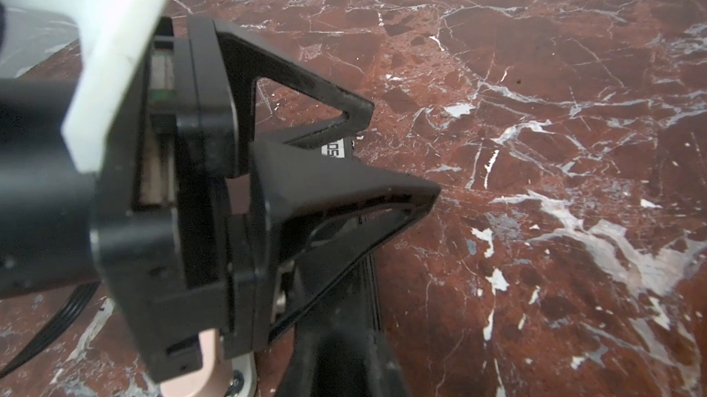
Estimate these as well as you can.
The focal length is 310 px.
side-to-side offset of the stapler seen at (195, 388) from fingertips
0.052 metres left
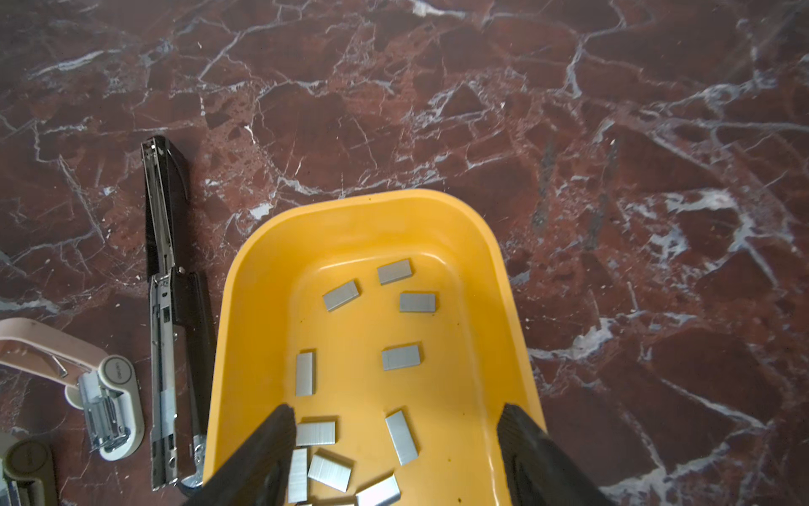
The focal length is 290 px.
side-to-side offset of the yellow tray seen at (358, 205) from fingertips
0.021 metres left
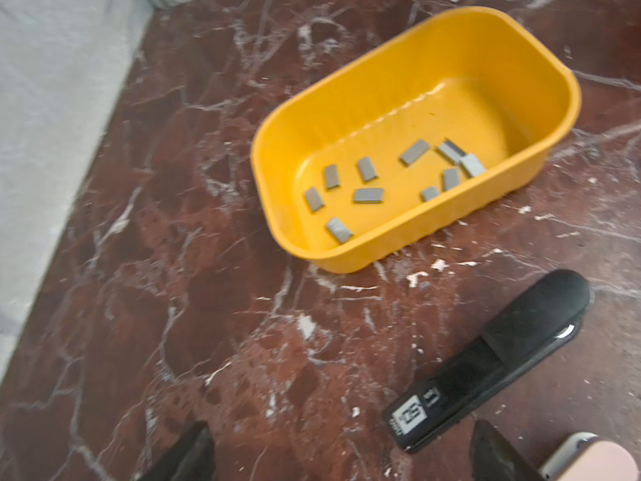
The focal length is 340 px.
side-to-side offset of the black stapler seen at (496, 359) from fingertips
0.092 metres right
